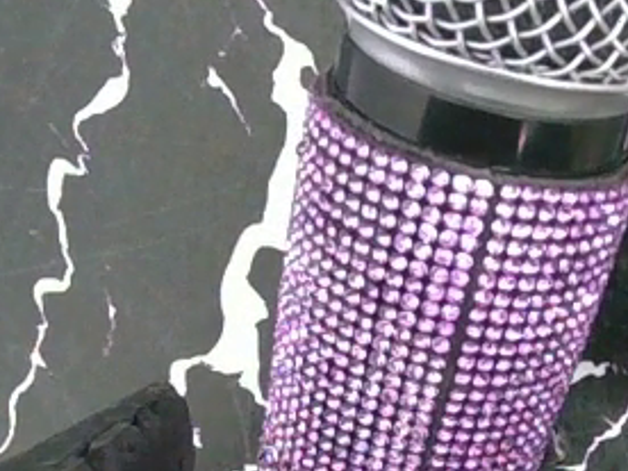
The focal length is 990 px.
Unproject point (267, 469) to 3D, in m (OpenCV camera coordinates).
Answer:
(-0.006, 0.032, 0.134)

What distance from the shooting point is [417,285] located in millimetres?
107

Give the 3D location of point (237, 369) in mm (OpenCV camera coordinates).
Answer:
(-13, 24, 178)

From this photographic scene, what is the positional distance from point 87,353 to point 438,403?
9.6 centimetres

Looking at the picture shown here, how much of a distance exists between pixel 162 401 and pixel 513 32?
78mm

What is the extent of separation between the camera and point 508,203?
0.10m

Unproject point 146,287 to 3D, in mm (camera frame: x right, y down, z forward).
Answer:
(-28, 9, 180)

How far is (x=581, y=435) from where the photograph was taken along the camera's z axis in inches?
6.09

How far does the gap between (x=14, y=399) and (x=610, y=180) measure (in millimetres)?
140

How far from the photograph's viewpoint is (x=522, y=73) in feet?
0.31

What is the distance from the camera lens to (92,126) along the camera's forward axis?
0.565ft

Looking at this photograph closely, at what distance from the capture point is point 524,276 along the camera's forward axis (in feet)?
0.34

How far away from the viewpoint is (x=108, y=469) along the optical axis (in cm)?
12.2

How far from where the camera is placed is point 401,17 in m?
0.10

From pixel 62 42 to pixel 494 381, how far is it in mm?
95

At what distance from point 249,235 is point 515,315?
0.225 ft

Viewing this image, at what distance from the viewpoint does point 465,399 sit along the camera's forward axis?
11.2 centimetres

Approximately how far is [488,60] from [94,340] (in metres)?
0.12
